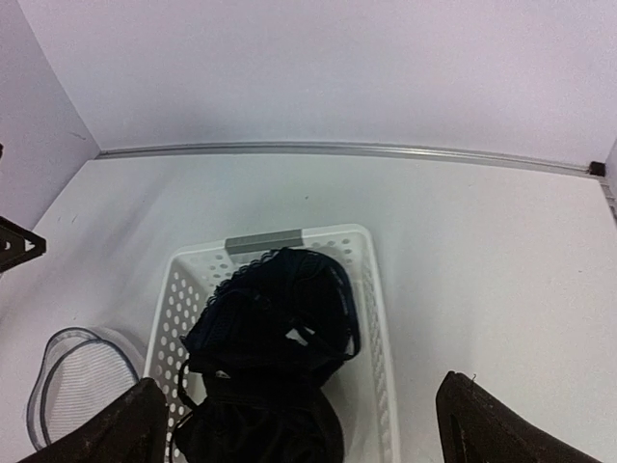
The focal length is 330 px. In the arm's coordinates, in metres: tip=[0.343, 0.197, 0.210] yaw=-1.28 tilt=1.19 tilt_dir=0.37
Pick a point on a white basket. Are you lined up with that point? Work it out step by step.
White basket: pixel (361, 394)
Going straight down, the gripper lands at: (346, 443)
Gap right in the picture ≈ 0.013 m
Gap up in the picture ≈ 0.050 m
Picture right, in the arm's axes = (cos(yaw), sin(yaw)) = (cos(-1.28), sin(-1.28)) = (0.287, -0.958)
Picture up, in the arm's axes = (-sin(yaw), cos(yaw)) = (0.958, 0.287)
Move = gap right × picture right + gap up × picture up = 0.013 × (0.287, -0.958) + 0.050 × (0.958, 0.287) = (0.052, 0.002) m
Goal = tip + move = (0.343, 0.197) + (0.052, 0.002) = (0.395, 0.199) m
Length of the move = √(0.052² + 0.002²) = 0.052 m
Lined up (within 0.02 m)? 0.052 ≥ 0.02, so no
